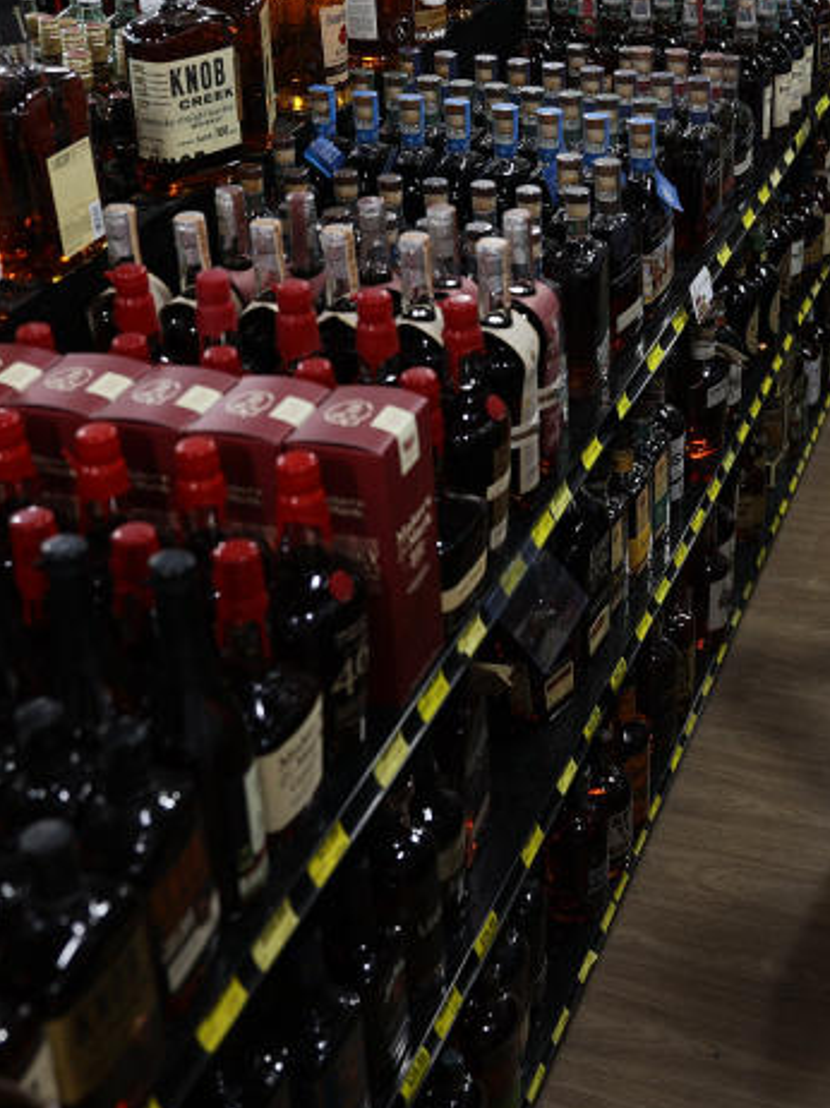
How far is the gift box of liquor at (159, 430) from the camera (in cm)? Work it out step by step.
Endpoints: (210, 369), (135, 511)
Physical span ≈ 15.3 cm
Span in pixels = √((210 − 135)² + (511 − 369)²) = 161 px
Focal length ≈ 1550 px
Distance from the camera = focal length × physical span ÷ span in pixels = 1550 × 15.3 ÷ 161 = 147.3 cm
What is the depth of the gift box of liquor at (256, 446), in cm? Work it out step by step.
Endpoints: (298, 379), (231, 528)
Physical span ≈ 15.3 cm
Span in pixels = √((298 − 231)² + (528 − 379)²) = 163 px
Distance from the camera = focal length × physical span ÷ span in pixels = 1550 × 15.3 ÷ 163 = 145.5 cm
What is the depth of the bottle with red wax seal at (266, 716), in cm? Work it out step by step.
Endpoints: (228, 538), (291, 851)
Physical span ≈ 28.1 cm
Span in pixels = √((291 − 228)² + (851 − 538)²) = 319 px
Distance from the camera = focal length × physical span ÷ span in pixels = 1550 × 28.1 ÷ 319 = 136.5 cm
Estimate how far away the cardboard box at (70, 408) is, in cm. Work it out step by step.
Endpoints: (146, 362), (56, 512)
Physical span ≈ 16.7 cm
Span in pixels = √((146 − 56)² + (512 − 362)²) = 175 px
Distance from the camera = focal length × physical span ÷ span in pixels = 1550 × 16.7 ÷ 175 = 147.9 cm
